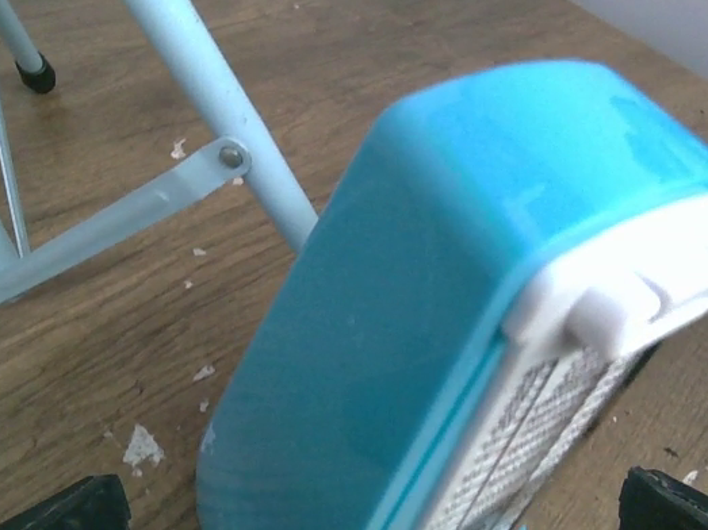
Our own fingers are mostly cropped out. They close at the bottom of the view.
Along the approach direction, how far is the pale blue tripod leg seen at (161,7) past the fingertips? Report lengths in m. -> 0.060
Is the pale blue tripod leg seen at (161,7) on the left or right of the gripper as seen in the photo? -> left
